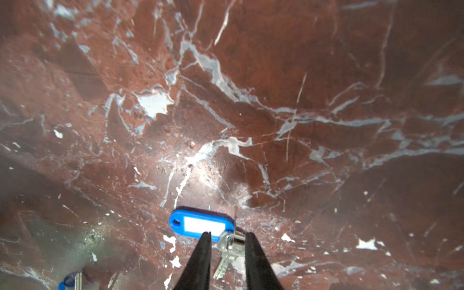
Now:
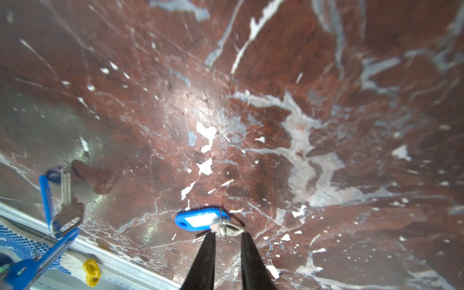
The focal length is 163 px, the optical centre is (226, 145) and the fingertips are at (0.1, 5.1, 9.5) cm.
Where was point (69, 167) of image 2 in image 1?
[81, 272]
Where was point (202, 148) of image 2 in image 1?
[170, 250]
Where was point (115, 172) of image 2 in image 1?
[115, 273]
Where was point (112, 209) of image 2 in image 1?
out of view
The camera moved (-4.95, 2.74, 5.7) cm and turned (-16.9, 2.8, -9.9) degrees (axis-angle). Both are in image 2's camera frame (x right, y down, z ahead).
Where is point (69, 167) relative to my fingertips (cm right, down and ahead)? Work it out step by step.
Same point in image 1: (81, 272)
Lens distortion: small, but non-square pixels can throw off triangulation
Estimated depth ≈ 12.6 cm
Right of the camera ≈ -12.1 cm
Down from the camera ≈ 1.5 cm
Offset = (right, down, depth) - fingertips = (-12.1, 1.5, 12.6) - (0.1, 5.1, 9.5) = (-12.2, -3.6, 3.1) cm
Would the fingertips close on that exact spot? no
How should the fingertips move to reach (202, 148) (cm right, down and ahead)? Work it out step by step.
Same point in image 1: (170, 250)
Lens distortion: small
Without the rotation = (170, 250) rotated by (16.9, -2.8, 9.9) degrees = (157, 183)
Parallax in x = 157 - 202 = -45 px
Pixels from centre = 157 - 226 = -69 px
Depth = (focal length * move right - pixels from centre * move ahead) / parallax = (163 * (-4.95) - (-69) * 5.7) / (-45) = (-806.85 - (-393.3)) / (-45) = -413.55 / (-45) = 9.2 cm
Right of the camera = (x - centre x) * depth / focal length = (202 - 226) * 9.2 / 163 = -1.4 cm
Down from the camera = (y - centre y) * depth / focal length = (148 - 145) * 9.2 / 163 = 0.2 cm
Offset = (right, down, depth) - fingertips = (-1.4, 0.2, 9.2) - (0.1, 5.1, 9.5) = (-1.5, -4.9, -0.3) cm
Would the fingertips close on that exact spot? no
